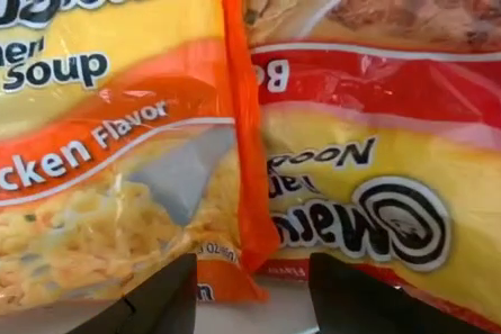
Work out where to send the fingers, relative to themselves, to reach the noodle packets at pixel (57, 169).
Answer: Left 2.2 inches, up 1.1 inches, forward 0.1 inches.
